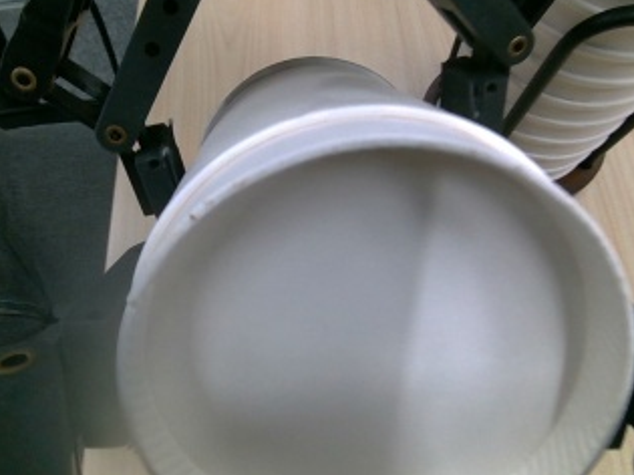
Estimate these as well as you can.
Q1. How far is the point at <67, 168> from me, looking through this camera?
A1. 34.6 centimetres

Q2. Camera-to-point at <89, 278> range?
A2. 34.8 centimetres

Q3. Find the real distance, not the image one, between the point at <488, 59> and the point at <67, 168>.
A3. 33.7 centimetres

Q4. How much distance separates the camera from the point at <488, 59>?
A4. 12.1 centimetres

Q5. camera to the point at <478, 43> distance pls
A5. 11.9 centimetres

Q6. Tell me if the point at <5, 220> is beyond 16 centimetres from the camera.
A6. Yes

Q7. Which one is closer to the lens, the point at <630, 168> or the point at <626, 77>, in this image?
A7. The point at <626, 77>

